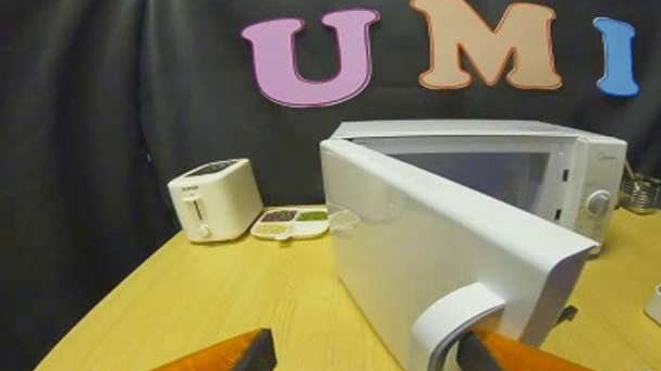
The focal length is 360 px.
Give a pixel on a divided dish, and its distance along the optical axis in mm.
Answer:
(291, 221), 726 mm

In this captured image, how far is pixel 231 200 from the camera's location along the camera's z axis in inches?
24.95

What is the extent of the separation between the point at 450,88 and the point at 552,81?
0.261 m

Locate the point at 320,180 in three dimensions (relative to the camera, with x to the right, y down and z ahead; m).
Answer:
(-0.024, -0.015, 0.821)

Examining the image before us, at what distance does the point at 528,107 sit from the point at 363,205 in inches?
24.59

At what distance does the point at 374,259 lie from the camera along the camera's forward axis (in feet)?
0.992

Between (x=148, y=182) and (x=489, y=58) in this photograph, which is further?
(x=148, y=182)

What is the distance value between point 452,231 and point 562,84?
2.476ft

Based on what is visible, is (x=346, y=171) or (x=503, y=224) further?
(x=346, y=171)

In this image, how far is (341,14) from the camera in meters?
0.681

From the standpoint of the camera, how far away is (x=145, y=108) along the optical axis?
78.2 cm

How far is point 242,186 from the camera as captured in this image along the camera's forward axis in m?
0.707

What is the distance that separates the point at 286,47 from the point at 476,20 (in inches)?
16.77

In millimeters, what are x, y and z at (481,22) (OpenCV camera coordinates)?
(322, -420, 641)

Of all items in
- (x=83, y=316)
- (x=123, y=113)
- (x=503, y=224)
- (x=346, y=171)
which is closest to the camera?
(x=503, y=224)

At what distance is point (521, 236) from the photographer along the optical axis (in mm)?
126

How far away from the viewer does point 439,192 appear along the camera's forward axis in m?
0.192

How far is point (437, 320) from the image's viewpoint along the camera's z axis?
0.141 m
